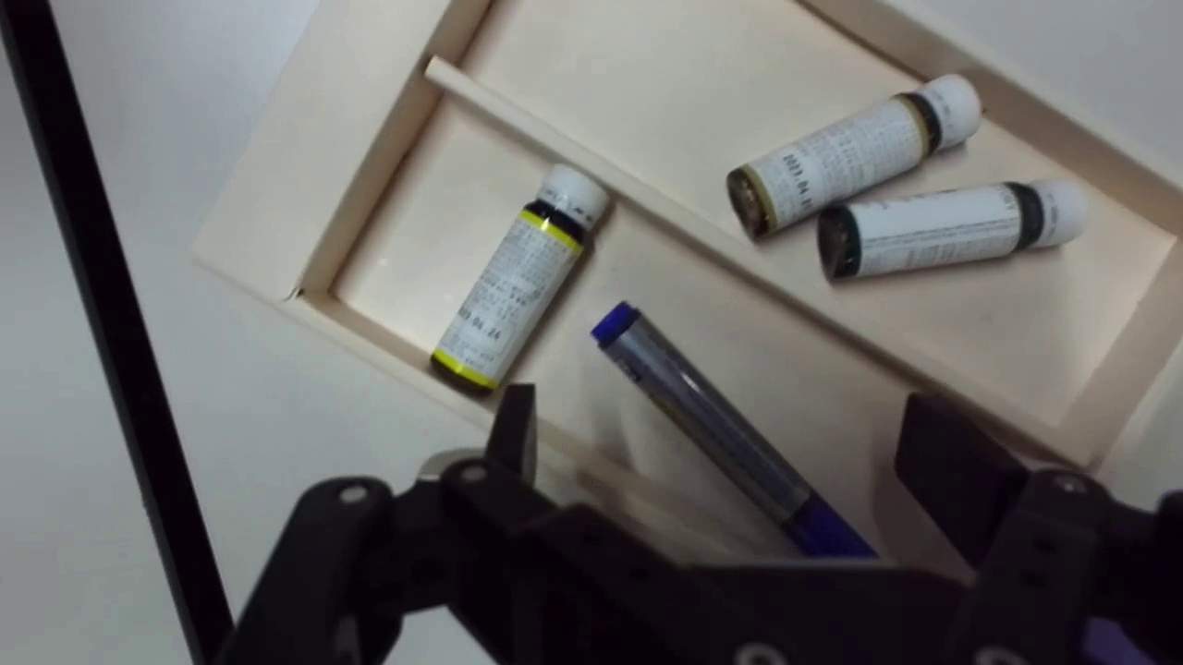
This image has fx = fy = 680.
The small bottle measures 2.3 cm across.
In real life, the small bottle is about 7.7 cm long.
